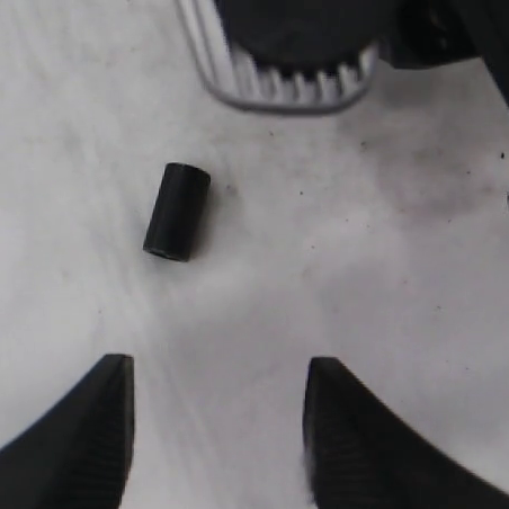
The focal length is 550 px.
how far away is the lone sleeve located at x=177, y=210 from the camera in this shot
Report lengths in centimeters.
19.7
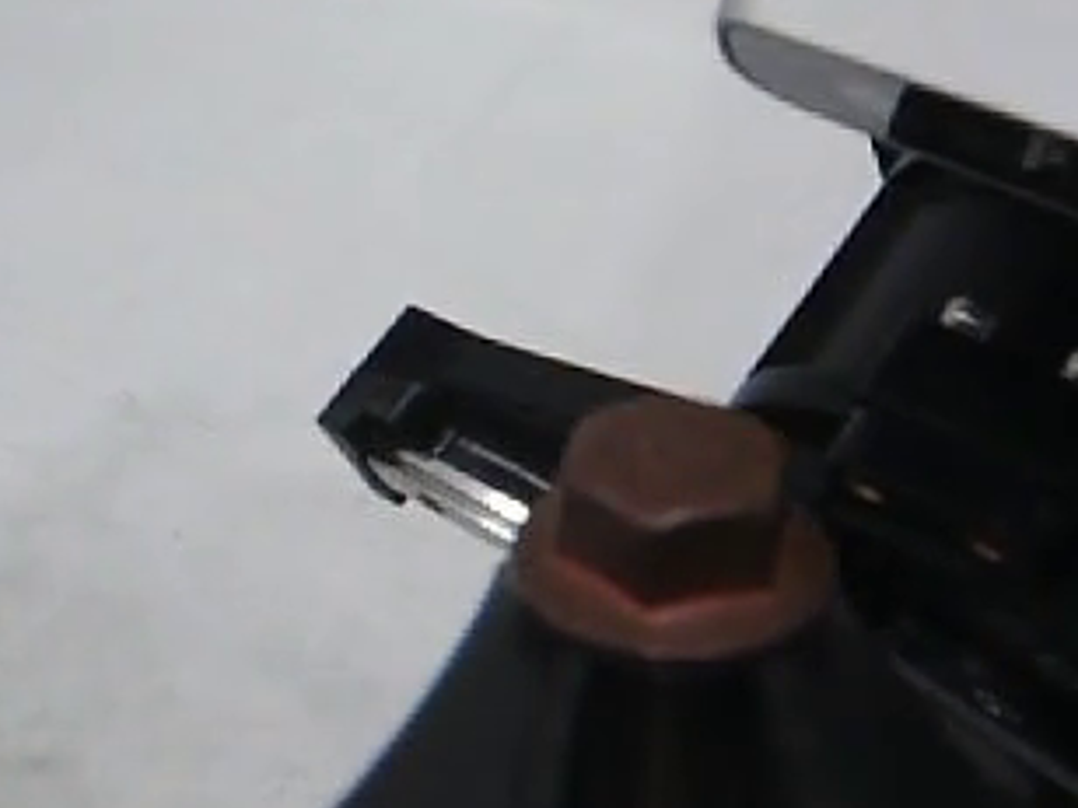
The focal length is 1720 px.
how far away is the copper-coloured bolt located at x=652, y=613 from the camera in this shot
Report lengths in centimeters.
10.4
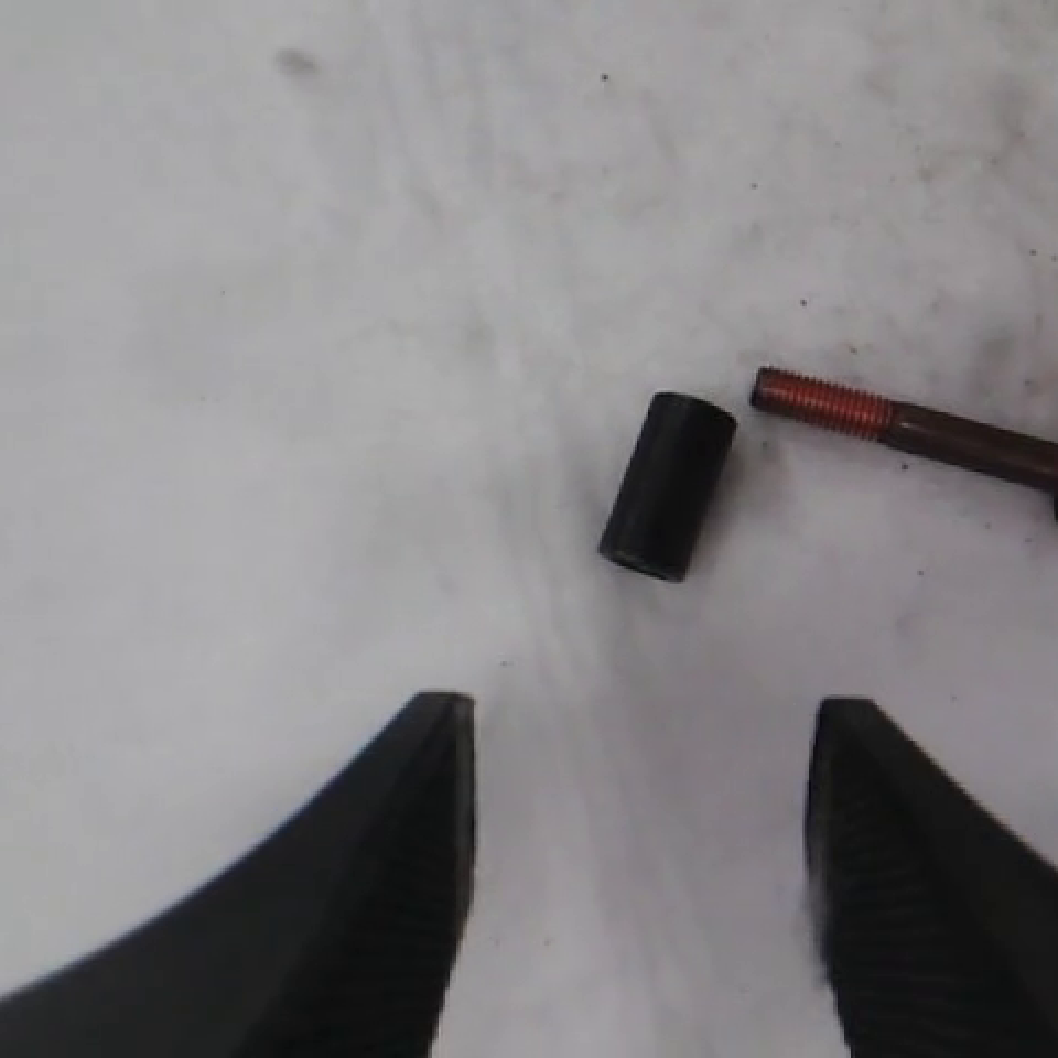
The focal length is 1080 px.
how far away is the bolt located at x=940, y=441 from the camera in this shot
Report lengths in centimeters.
21.1
